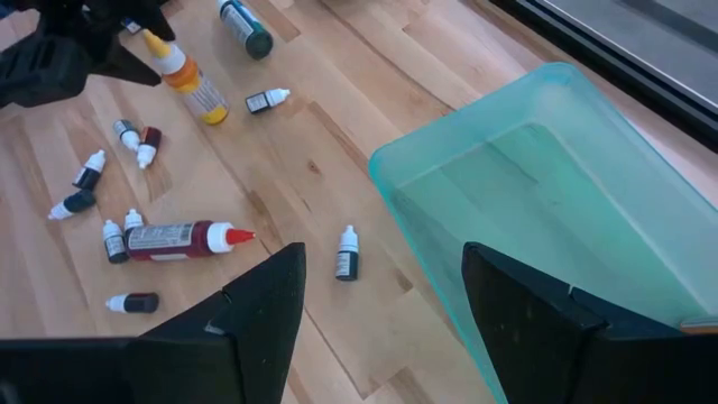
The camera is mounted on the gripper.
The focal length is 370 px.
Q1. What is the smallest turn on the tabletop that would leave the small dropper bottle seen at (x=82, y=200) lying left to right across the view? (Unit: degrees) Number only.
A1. 30

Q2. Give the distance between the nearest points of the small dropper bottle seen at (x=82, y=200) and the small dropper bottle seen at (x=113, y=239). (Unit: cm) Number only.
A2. 4.2

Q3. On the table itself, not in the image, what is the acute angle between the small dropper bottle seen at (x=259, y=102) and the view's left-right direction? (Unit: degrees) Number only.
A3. 22

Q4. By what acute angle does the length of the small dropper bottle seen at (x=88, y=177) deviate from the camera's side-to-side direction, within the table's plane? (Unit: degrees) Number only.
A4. 73

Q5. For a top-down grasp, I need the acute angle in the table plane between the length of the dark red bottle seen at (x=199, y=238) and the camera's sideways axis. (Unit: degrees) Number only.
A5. 3

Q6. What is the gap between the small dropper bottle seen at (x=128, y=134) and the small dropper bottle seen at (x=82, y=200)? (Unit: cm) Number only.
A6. 6.1

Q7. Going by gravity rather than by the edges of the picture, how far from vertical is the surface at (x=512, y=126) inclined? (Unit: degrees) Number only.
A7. 90

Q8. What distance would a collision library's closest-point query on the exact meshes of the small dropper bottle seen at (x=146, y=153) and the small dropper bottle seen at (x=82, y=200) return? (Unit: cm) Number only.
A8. 6.0

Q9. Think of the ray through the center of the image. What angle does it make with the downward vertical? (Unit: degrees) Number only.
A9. 24

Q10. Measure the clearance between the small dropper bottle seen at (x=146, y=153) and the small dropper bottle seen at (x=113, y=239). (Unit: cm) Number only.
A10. 6.3

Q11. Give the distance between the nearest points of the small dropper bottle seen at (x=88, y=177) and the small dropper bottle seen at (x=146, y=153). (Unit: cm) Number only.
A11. 5.1

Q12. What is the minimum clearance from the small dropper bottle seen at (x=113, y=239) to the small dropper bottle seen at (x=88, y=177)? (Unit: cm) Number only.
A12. 5.9

